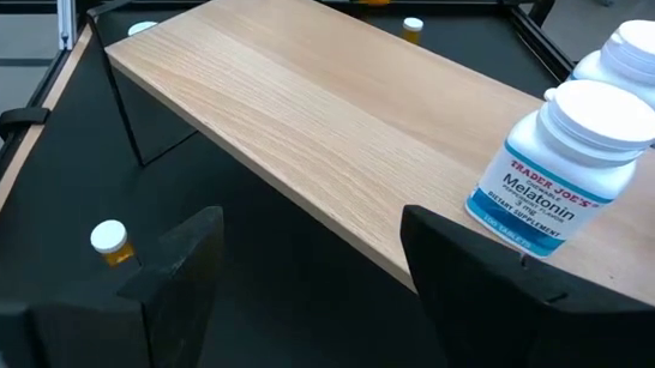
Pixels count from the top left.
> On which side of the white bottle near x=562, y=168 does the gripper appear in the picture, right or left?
left
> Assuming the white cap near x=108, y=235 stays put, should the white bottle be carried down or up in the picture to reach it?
down
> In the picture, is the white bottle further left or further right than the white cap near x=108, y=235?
right
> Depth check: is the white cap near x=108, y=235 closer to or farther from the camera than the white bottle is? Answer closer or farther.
farther
